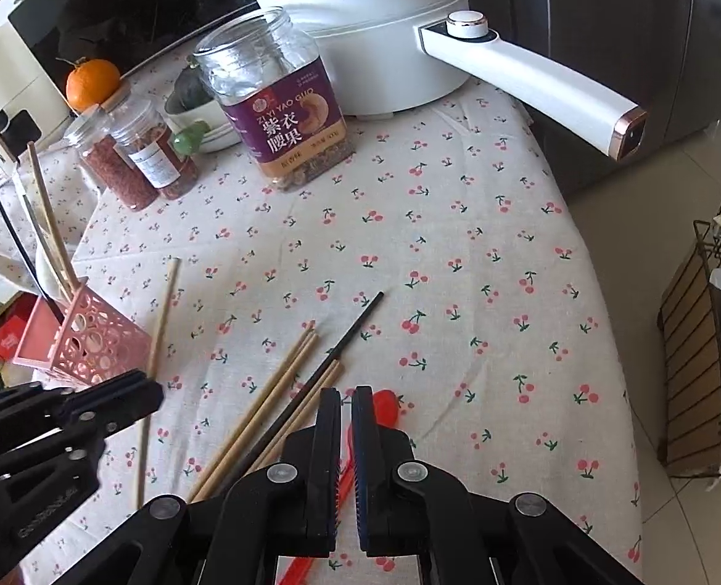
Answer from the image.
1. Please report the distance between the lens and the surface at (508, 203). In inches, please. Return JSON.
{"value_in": 11.3}
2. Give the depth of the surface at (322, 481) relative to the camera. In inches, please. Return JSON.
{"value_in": 3.1}
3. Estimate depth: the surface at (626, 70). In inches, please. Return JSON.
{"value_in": 15.8}
